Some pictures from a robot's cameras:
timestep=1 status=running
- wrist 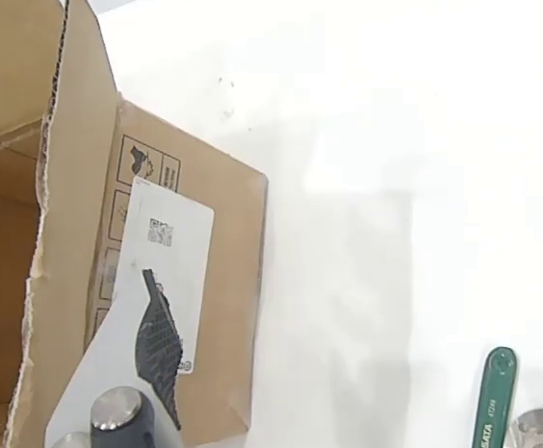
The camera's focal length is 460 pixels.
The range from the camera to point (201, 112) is 540 mm.
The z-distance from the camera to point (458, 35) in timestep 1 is 367 mm.
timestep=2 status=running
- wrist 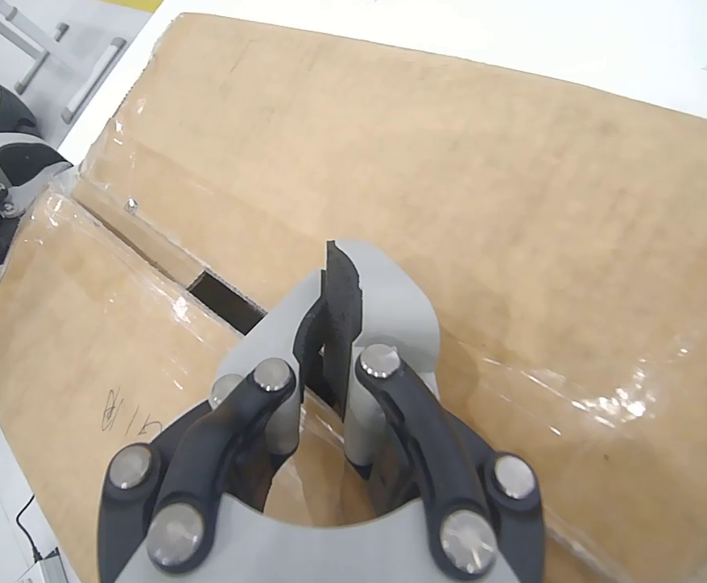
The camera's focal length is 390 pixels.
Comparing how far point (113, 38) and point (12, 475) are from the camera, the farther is point (113, 38).
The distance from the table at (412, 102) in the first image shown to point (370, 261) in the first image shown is 139 mm.
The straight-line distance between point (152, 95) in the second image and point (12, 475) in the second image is 1612 mm.
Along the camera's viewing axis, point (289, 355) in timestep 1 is 401 mm out.
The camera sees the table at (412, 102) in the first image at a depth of 380 mm.
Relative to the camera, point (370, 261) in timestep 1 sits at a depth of 372 mm.
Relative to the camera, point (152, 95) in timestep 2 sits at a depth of 197 mm.
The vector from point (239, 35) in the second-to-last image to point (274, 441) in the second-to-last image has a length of 415 mm.
